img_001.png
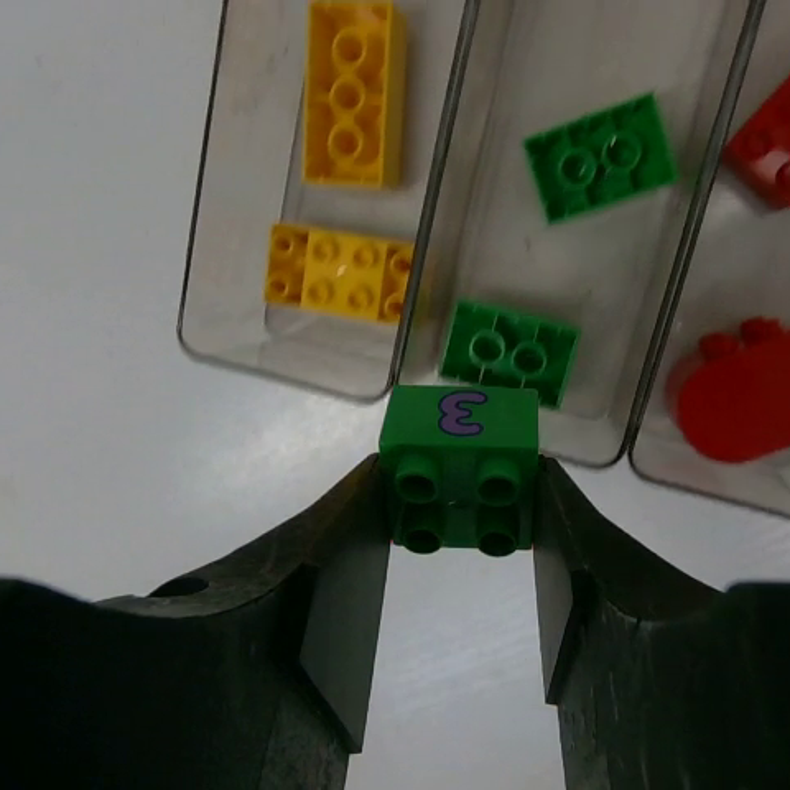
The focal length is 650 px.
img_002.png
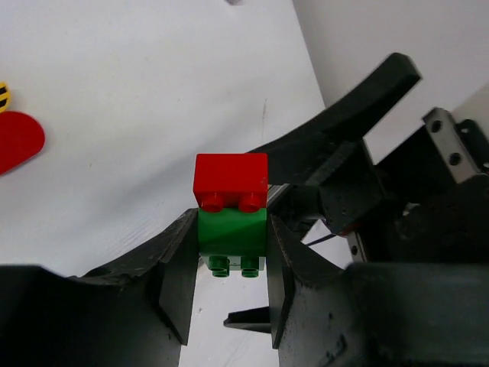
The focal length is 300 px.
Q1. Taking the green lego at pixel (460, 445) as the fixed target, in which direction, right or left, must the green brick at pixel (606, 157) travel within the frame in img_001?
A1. Left.

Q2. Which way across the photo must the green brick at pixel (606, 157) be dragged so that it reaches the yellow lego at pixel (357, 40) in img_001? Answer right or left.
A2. Left.

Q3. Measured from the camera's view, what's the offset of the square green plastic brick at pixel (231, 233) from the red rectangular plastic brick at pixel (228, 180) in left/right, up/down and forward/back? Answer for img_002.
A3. Right: 0.1 centimeters / down: 2.4 centimeters / forward: 0.9 centimeters.

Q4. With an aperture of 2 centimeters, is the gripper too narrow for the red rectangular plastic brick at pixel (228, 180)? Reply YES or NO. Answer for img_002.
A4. YES.

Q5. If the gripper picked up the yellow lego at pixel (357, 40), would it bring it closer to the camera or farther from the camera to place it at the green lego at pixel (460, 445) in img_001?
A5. Closer.

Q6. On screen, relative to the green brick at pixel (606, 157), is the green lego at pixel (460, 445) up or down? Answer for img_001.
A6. Down.

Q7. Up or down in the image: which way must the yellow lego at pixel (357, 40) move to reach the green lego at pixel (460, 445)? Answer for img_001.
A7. Down.

